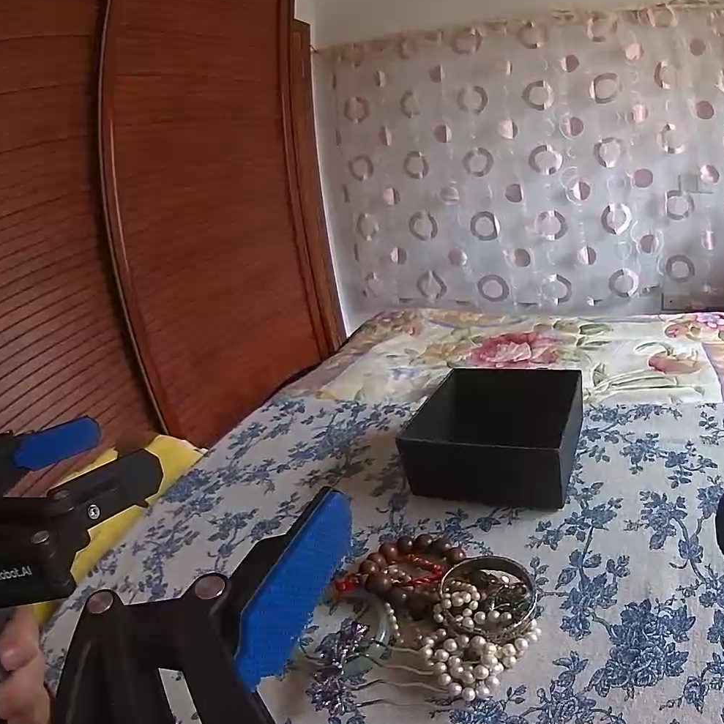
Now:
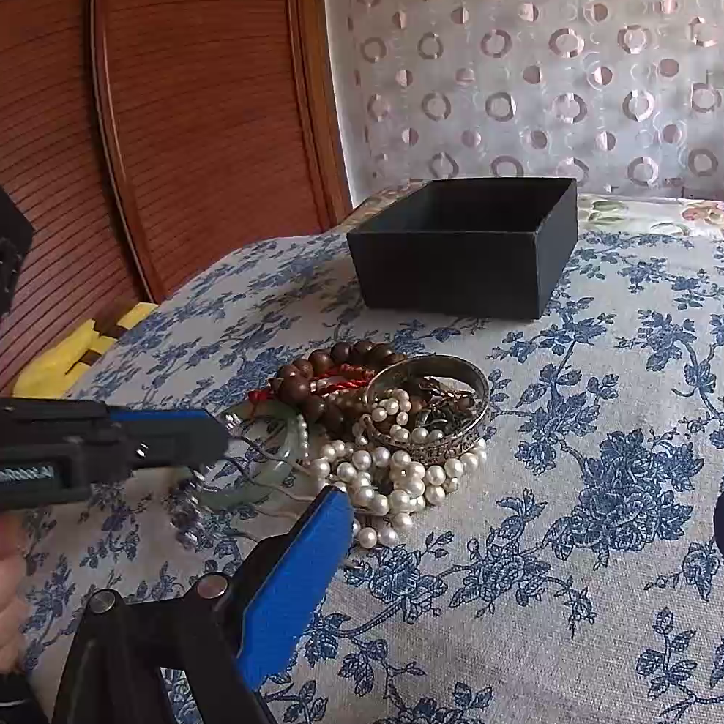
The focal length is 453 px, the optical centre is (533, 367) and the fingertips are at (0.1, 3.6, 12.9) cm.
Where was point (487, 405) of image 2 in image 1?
[534, 592]
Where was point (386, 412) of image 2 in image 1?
[459, 601]
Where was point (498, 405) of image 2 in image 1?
[541, 588]
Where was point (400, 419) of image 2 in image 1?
[471, 605]
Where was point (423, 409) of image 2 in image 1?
[488, 597]
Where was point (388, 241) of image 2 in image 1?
[432, 449]
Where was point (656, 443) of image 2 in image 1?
[660, 609]
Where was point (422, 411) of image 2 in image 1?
[488, 598]
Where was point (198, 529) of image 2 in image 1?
[314, 693]
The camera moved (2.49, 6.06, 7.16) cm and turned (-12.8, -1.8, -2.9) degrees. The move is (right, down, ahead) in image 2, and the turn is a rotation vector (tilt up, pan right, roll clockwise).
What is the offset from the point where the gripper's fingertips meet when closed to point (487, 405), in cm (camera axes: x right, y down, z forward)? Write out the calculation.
Match in image 1: (534, 592)
Lens distortion: too large to triangulate
Depth by eye: about 19.7 cm
Right of the camera = (x - centre x) * depth / focal length = (487 - 533) * 19.7 / 453 = -2.0 cm
Down from the camera = (y - centre y) * depth / focal length = (405 - 367) * 19.7 / 453 = 1.7 cm
From the fingertips = (right, down, depth) - fingertips = (-2.0, 1.7, 19.7) - (0.1, 3.6, 12.9) = (-2.1, -1.9, 6.8) cm
Is that point where the fingertips would close? no
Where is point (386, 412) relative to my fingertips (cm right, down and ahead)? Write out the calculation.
Match in image 1: (459, 601)
Lens distortion: noticeable, but triangulation still works here
Without the rotation = (459, 601) rotated by (12.8, 1.8, 2.9) degrees = (471, 480)
Disparity in x = 471 - 386 = 85 px
Pixels from centre = 471 - 533 = -62 px
Depth = (focal length * move right - pixels from centre * move ahead) / disparity = (453 * 2.49 - (-62) * 7.16) / 85 = (1127.97 - (-443.92)) / 85 = 1571.89 / 85 = 18.5 cm
Right of the camera: about -6.3 cm
Down from the camera: about 1.9 cm
From the fingertips = (right, down, depth) - fingertips = (-6.3, 1.9, 18.5) - (0.1, 3.6, 12.9) = (-6.4, -1.7, 5.6) cm
Is that point where the fingertips would close? no
